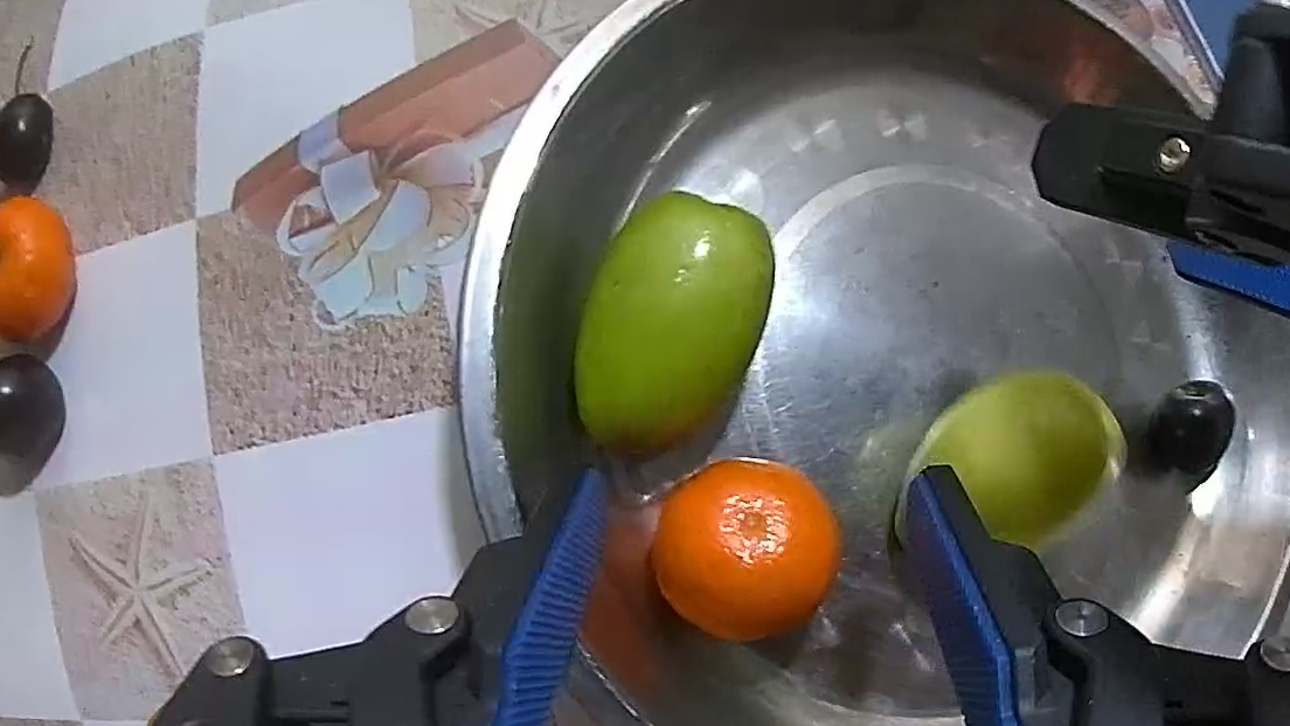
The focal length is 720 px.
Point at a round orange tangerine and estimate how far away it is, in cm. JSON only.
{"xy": [746, 550], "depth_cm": 12.7}
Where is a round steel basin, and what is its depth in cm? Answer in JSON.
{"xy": [1220, 576], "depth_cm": 16.4}
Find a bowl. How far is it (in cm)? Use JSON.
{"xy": [549, 119], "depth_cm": 14.1}
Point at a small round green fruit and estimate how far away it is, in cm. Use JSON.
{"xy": [1017, 455], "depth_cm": 13.8}
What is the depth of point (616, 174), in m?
0.161
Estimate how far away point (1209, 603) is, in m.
0.160
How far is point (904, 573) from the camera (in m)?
0.161
